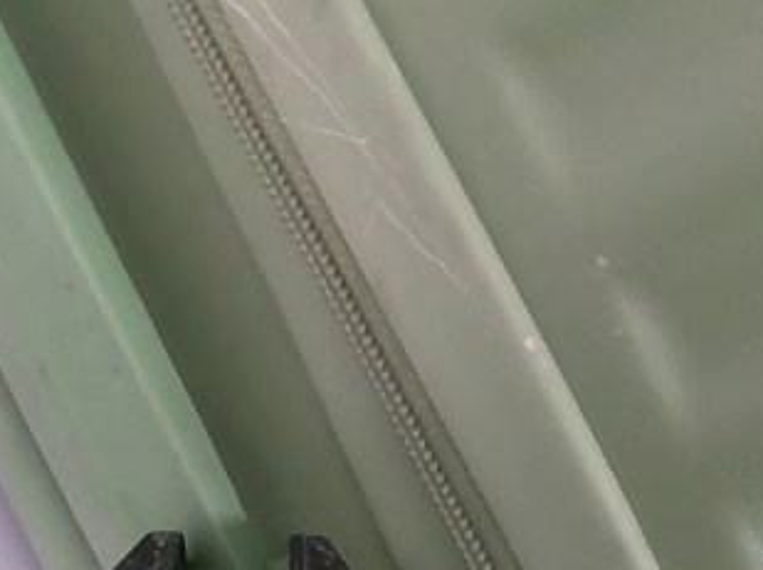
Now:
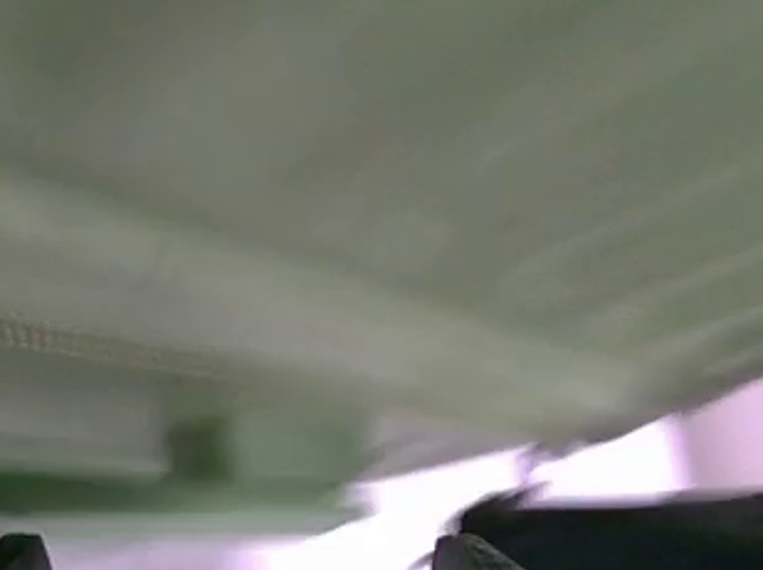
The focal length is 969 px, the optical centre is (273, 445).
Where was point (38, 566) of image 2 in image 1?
on the gripper
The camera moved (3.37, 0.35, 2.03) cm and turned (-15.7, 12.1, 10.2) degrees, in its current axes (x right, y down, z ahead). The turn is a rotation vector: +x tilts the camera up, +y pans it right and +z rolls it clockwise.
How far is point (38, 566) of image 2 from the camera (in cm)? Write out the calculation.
Same point in image 1: it moves with the camera, so can't triangulate
Depth by eye: about 14.8 cm
